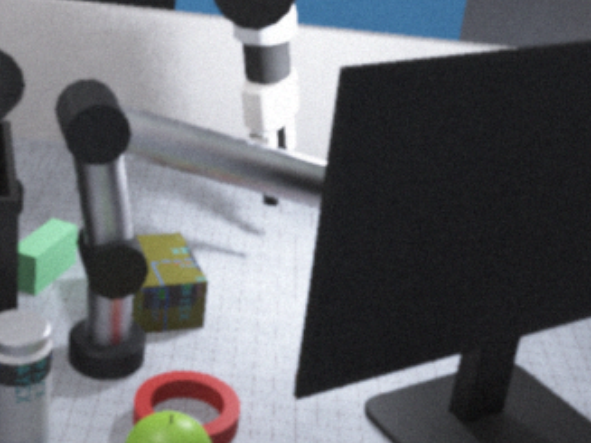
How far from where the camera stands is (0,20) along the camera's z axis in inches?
62.58

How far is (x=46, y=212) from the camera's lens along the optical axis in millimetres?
1466

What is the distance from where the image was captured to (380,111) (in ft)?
2.858

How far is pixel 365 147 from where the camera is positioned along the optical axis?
2.888 feet

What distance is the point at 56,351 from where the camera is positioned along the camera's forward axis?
118.4 cm

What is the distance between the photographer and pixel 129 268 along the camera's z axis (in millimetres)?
1096

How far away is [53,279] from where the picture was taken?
4.297ft

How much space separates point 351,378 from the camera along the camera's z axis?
39.44 inches

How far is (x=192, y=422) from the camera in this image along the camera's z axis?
993mm
